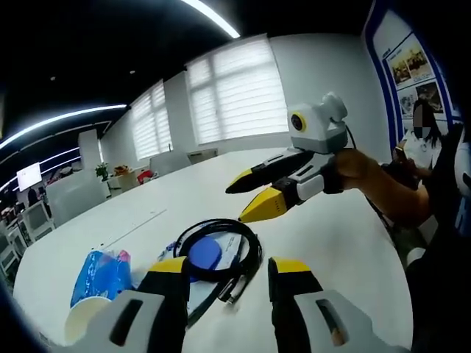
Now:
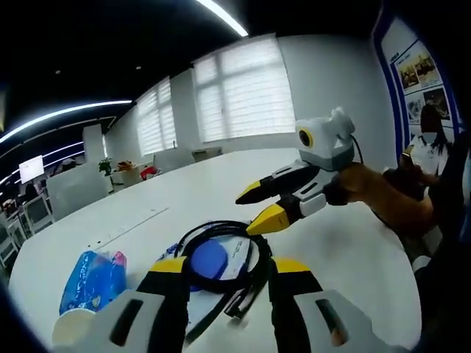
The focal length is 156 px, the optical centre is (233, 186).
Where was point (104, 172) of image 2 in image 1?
[101, 177]
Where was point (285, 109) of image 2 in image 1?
[278, 109]
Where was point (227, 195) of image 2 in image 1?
[221, 193]
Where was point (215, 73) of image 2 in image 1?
[209, 75]
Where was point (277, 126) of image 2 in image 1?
[271, 126]
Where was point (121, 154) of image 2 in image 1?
[116, 158]
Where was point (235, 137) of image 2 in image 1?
[230, 138]
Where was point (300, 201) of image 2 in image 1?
moved
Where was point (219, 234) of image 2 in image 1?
[214, 231]
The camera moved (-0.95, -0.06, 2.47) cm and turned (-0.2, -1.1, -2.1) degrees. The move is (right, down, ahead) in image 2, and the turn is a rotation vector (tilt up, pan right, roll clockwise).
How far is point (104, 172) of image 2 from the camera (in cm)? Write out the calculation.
In image 1: (101, 177)
Lens distortion: too large to triangulate
Depth ≈ 235.3 cm
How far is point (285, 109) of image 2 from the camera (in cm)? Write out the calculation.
In image 1: (278, 109)
Lens distortion: too large to triangulate
Depth ≈ 189.7 cm
